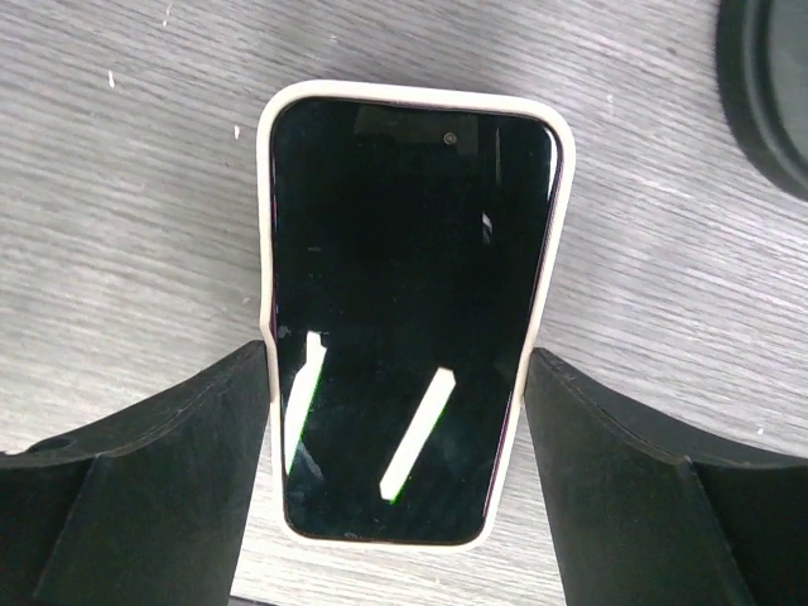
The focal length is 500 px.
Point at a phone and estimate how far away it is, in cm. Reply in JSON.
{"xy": [413, 202], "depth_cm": 12.2}
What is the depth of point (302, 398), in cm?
14.6
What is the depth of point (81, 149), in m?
0.14
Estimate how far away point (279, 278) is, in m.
0.13
